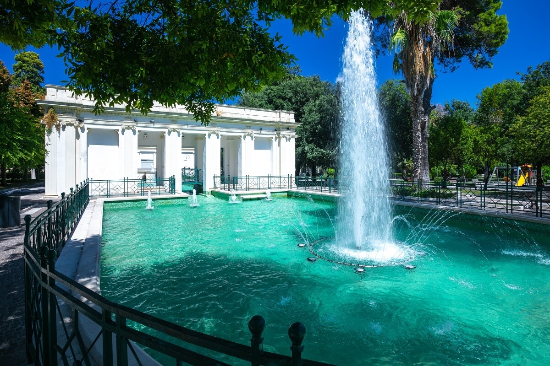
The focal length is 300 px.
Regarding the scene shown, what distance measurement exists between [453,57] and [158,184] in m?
23.9

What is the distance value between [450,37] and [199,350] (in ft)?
69.8

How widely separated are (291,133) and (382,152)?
16829 mm

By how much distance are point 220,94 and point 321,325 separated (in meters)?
4.16

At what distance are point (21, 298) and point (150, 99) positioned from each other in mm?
3469

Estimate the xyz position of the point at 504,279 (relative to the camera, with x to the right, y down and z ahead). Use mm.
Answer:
(4337, 1820, 5754)

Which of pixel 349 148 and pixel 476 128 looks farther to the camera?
pixel 476 128

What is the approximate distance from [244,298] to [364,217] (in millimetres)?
5096

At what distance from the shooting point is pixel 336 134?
27.9m

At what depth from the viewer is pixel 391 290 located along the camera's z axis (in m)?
5.24

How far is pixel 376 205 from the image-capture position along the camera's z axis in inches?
379

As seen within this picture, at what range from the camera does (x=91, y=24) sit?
4.23 metres

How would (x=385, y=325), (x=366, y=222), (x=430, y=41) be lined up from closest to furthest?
(x=385, y=325)
(x=366, y=222)
(x=430, y=41)

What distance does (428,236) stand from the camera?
9.40 meters

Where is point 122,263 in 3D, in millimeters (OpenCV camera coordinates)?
(-3276, 1724, 6535)

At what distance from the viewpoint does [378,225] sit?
9258mm

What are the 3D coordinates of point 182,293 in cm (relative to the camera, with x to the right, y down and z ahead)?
(-153, 184, 505)

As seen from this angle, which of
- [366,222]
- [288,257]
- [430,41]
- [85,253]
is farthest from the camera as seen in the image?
[430,41]

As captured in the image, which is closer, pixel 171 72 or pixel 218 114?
pixel 171 72

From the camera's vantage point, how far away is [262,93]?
30375mm

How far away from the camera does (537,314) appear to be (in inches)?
173

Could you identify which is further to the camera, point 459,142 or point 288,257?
point 459,142

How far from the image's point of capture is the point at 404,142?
2733 cm
